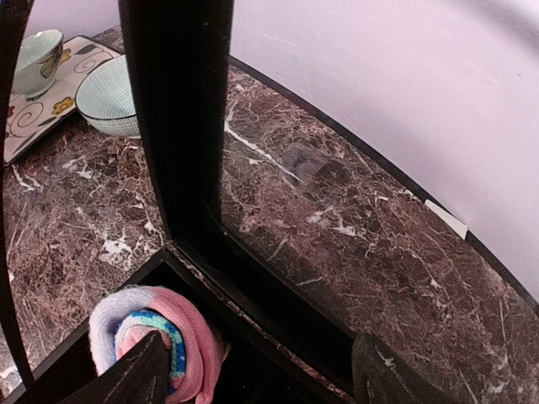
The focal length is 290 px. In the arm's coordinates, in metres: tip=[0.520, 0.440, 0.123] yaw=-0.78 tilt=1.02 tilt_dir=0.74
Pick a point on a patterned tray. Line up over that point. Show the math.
Patterned tray: pixel (32, 117)
Where the gripper would land: (257, 353)
Error right in the picture ≈ -0.284 m
Error up in the picture ≈ 0.231 m
Picture right, in the arm's axes = (cos(yaw), sin(yaw)) = (cos(-0.78), sin(-0.78)) = (0.711, -0.703)
Picture up, in the arm's axes = (-sin(yaw), cos(yaw)) = (0.703, 0.711)
Move = error right × picture right + error up × picture up = -0.284 × (0.711, -0.703) + 0.231 × (0.703, 0.711) = (-0.040, 0.364) m
New position = tip + move = (0.520, 0.440) + (-0.040, 0.364) = (0.480, 0.804) m
Distance to move = √((-0.040)² + 0.364²) = 0.366 m
Lined up before moving (within 0.02 m)? 0.366 ≥ 0.02, so no
